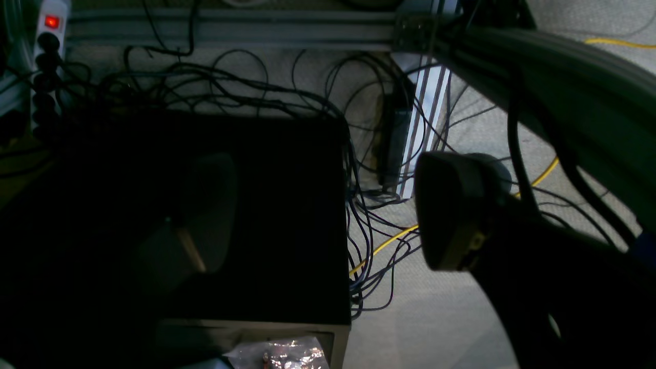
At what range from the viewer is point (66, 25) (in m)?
0.482

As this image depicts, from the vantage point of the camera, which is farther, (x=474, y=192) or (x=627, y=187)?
(x=627, y=187)

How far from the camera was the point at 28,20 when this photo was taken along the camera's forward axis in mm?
478

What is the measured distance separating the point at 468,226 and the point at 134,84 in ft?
2.392

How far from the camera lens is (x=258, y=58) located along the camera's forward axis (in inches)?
22.44

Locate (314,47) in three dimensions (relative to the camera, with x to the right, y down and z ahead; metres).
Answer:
(-0.034, -0.256, 0.510)

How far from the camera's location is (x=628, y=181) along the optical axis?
141 mm

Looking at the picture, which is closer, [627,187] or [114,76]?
[627,187]

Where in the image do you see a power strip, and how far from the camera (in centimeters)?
[49,31], 45.4 centimeters

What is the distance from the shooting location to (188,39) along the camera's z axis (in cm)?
50.0

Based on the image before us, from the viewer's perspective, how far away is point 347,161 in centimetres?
63.5

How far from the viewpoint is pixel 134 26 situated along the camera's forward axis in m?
0.493

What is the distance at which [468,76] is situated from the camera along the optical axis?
0.303 metres

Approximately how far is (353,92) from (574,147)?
1.545 ft

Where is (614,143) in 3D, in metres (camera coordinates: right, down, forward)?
(0.153, -0.024, 0.149)

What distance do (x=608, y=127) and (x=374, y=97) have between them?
0.480 m

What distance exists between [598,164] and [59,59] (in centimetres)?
73.9

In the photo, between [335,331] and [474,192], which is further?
[335,331]
